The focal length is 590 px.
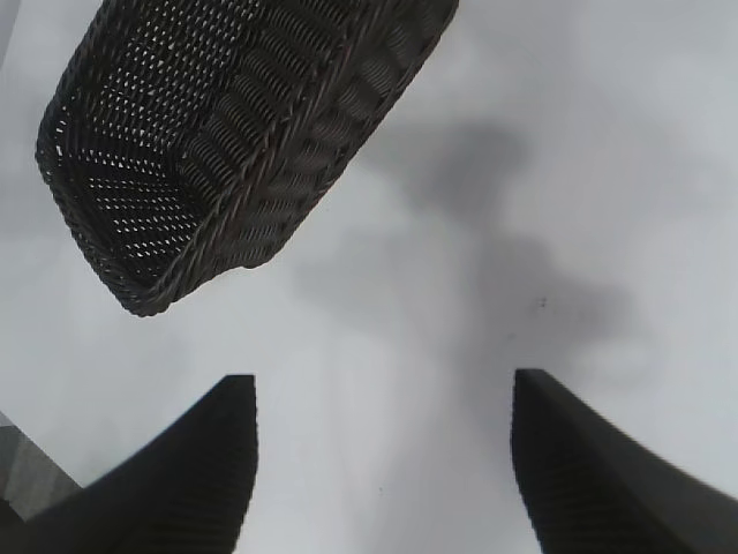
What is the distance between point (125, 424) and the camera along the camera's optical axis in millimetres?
449

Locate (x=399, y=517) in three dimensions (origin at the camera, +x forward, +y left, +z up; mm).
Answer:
(327, -15, -139)

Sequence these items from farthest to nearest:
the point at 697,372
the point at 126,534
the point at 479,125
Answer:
1. the point at 479,125
2. the point at 697,372
3. the point at 126,534

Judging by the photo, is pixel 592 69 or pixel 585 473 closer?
pixel 585 473

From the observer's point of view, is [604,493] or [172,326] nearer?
[604,493]

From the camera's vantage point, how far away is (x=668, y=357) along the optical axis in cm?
28.2

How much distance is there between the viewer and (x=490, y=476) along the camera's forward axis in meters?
0.309

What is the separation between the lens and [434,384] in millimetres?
333

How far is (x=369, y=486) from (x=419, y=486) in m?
0.031

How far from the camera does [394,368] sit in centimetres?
34.7

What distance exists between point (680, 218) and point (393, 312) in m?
0.160

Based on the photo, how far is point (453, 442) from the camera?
1.054ft

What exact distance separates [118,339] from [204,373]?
0.097 meters

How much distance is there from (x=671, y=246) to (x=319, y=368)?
0.688 feet

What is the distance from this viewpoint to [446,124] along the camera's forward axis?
36.3 centimetres

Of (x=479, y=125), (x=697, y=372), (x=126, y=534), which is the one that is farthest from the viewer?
(x=479, y=125)

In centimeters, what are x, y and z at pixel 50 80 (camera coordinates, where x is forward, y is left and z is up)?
(57.7, 31.2, 17.8)

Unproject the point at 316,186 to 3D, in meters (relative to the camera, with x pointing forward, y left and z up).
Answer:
(0.368, 0.035, 0.048)

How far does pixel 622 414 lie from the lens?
28.6cm

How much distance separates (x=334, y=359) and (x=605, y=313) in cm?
16.0

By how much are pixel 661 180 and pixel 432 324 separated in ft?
0.461

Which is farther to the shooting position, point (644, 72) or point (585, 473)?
point (644, 72)

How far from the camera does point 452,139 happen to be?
0.359 m
